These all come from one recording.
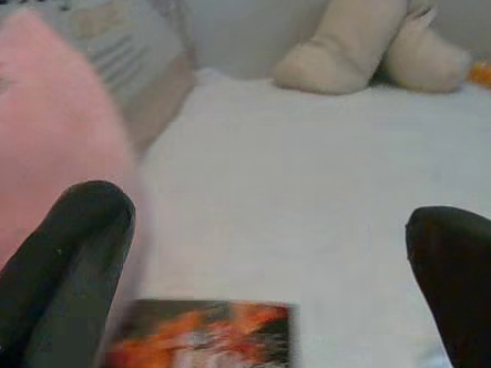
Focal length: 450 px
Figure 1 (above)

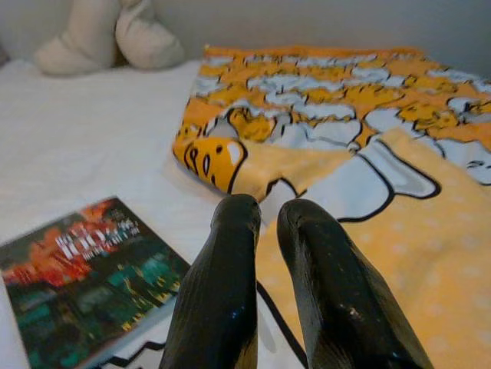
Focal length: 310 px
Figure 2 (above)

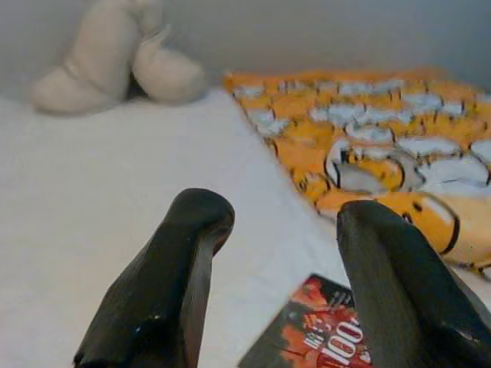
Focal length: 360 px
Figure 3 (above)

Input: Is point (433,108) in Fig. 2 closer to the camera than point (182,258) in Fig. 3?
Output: No
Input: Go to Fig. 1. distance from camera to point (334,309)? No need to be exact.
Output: Roughly 40 cm
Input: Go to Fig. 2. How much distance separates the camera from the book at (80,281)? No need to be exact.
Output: Roughly 29 cm
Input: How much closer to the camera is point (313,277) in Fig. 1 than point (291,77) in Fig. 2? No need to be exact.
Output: 43 cm
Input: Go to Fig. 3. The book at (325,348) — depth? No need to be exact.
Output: Roughly 32 cm
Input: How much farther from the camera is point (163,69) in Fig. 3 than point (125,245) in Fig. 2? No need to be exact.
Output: 63 cm
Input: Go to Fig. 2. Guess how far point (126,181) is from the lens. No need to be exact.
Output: Roughly 46 cm
